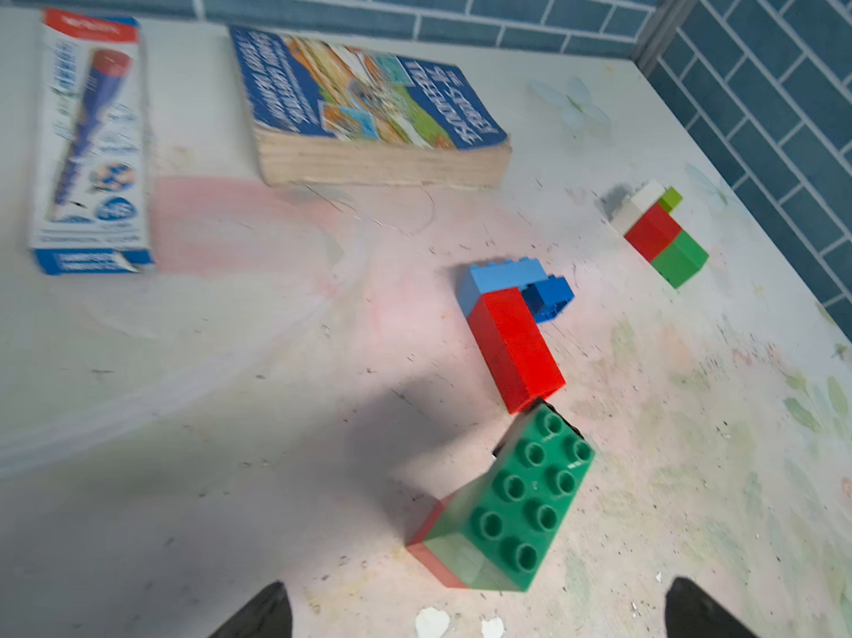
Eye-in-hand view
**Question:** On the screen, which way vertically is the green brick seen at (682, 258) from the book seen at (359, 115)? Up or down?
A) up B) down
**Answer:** B

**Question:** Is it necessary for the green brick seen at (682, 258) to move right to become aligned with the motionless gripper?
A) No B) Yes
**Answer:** A

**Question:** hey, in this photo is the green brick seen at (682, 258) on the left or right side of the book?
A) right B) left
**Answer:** A

